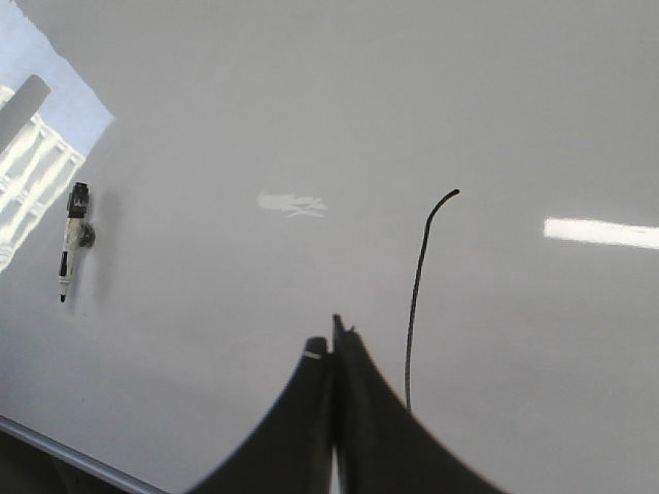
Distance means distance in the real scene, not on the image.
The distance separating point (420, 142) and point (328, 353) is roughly 358 millimeters.
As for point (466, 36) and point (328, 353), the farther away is point (466, 36).
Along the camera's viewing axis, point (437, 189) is 430 millimeters out.
